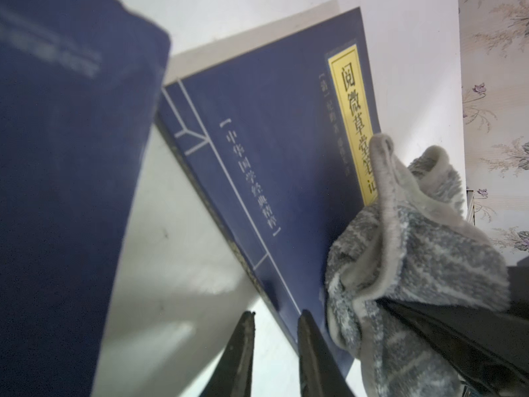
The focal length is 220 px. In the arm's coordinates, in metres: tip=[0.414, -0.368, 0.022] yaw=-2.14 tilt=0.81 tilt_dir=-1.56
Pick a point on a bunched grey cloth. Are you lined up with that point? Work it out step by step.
Bunched grey cloth: pixel (411, 257)
Going straight down, the gripper lands at: (256, 305)
Error right in the picture ≈ 0.065 m
Error up in the picture ≈ 0.019 m
Picture right, in the arm's axes = (cos(yaw), sin(yaw)) = (cos(-2.14), sin(-2.14)) = (-0.539, -0.842)
Picture up, in the arm's axes = (-sin(yaw), cos(yaw)) = (0.842, -0.539)
Move = error right × picture right + error up × picture up = 0.065 × (-0.539, -0.842) + 0.019 × (0.842, -0.539) = (-0.019, -0.065) m
Target = tip + move = (0.414, -0.368) + (-0.019, -0.065) = (0.395, -0.433) m
Length of the move = √((-0.019)² + (-0.065)²) = 0.068 m
Lined up (within 0.02 m)? 0.068 ≥ 0.02, so no
